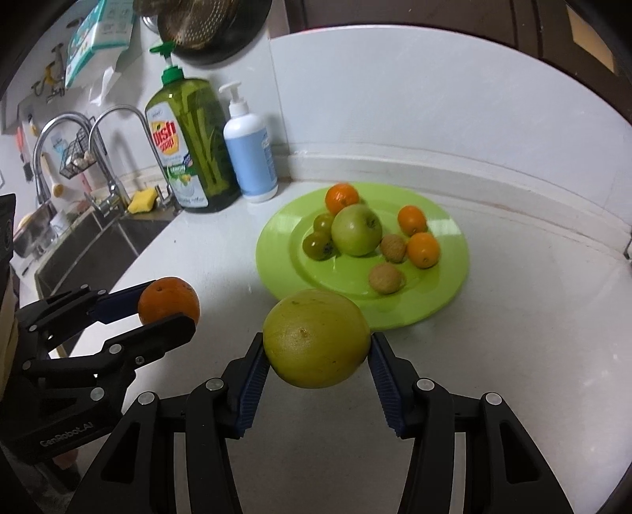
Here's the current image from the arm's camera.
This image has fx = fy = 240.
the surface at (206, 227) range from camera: 33 cm.
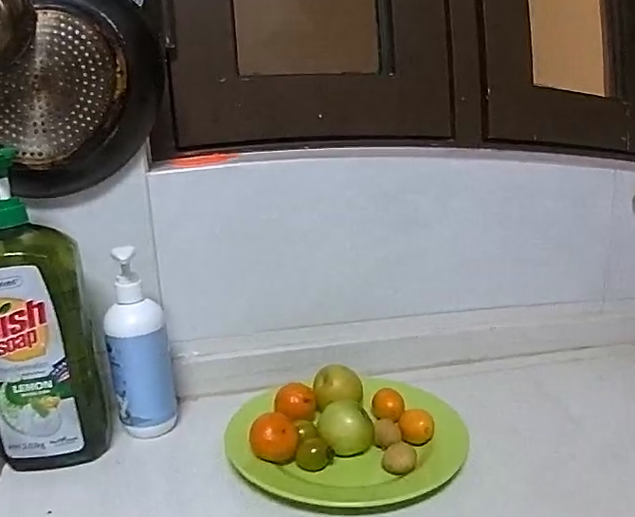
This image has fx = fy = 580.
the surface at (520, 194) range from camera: 69 cm.
